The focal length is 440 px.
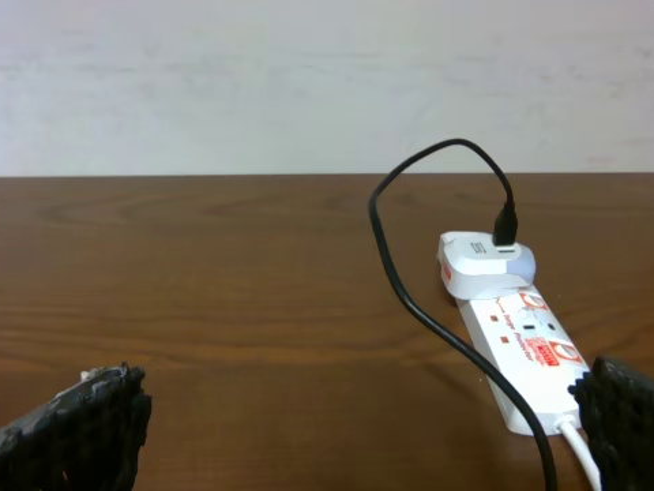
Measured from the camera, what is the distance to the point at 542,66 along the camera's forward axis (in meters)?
0.54

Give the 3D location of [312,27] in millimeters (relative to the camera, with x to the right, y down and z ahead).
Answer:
(-16, -259, 526)

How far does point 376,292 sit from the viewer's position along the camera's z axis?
0.39m

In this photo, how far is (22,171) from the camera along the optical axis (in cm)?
62.4

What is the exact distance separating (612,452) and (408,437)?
206mm

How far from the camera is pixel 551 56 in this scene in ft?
1.76

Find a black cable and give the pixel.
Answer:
(378,231)

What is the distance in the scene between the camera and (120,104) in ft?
1.89

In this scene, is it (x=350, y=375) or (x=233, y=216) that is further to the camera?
(x=233, y=216)

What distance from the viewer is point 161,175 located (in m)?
0.63

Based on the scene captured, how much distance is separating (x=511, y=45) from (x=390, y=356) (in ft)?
1.41

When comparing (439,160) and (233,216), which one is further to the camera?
(439,160)

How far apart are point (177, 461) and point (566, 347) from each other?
10.04 inches

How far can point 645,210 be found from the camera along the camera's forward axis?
0.51 m

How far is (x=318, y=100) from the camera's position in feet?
1.87

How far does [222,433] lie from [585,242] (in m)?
0.40

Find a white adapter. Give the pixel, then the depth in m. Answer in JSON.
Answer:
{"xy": [478, 259], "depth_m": 0.334}

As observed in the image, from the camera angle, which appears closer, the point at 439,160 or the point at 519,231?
the point at 519,231

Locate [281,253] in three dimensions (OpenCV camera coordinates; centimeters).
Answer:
(-4.5, 0.8, 44.9)
